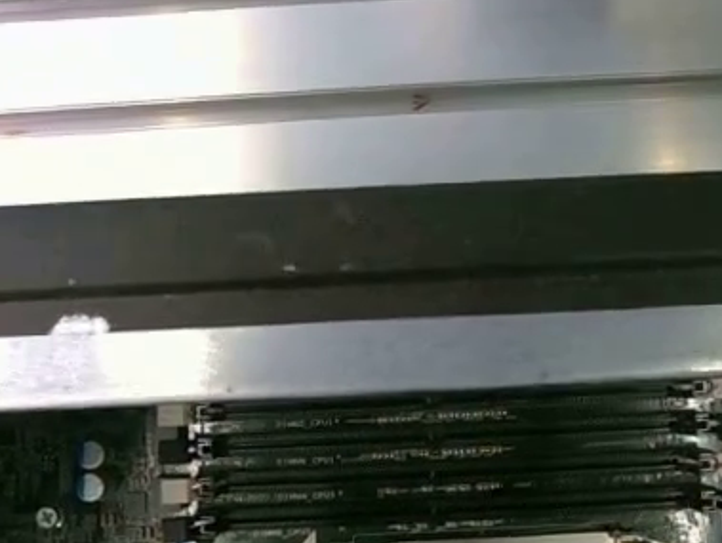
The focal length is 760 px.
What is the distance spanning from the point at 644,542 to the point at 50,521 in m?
0.166

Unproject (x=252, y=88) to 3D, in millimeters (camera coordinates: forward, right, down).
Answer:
(253, -35, -60)

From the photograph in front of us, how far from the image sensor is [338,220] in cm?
6.8

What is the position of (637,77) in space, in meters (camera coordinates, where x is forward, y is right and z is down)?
(0.248, 0.091, -0.064)

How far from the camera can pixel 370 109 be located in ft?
0.827

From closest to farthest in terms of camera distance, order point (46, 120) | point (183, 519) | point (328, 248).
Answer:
point (328, 248), point (183, 519), point (46, 120)

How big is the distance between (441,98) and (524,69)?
1.14 inches

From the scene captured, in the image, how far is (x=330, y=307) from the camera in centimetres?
6.8

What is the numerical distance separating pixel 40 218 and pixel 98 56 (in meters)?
0.205

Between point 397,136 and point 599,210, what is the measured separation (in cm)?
18.8

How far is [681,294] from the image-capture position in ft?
0.220

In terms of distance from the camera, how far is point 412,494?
20.9 centimetres

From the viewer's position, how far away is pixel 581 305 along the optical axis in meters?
0.067

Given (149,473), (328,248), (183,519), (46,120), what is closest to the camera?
(328,248)

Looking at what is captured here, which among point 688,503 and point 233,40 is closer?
point 688,503

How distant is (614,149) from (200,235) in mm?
206

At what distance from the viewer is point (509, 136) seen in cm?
24.9

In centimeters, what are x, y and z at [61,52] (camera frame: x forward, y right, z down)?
(25.5, -9.8, -7.2)

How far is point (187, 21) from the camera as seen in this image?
0.839 feet

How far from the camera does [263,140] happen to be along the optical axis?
252 mm

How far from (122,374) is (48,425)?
16.7cm

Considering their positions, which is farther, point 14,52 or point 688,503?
point 14,52

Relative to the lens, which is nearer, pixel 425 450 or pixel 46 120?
pixel 425 450
